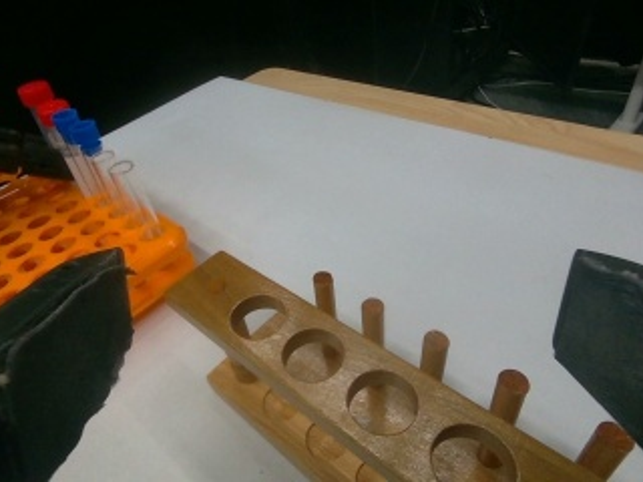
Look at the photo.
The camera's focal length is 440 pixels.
Q: Quick one: depth of the wooden rack @ x=354, y=392 in m? Leave out the unit.
A: 0.15
Q: How far back from the lens is the surface at x=487, y=73 in m? Leave out the unit.
A: 1.95
Q: Report the depth value at the surface at x=473, y=27. Report lengths in m. Leave out the unit.
A: 1.71
Q: Measure the surface at x=451, y=227 to the wooden rack @ x=354, y=392, straight line. Report lengths in m. Leave out the unit.
A: 0.21
Q: Is the surface at x=461, y=57 less than 2.8 m out from the lens? Answer yes or no.
A: yes
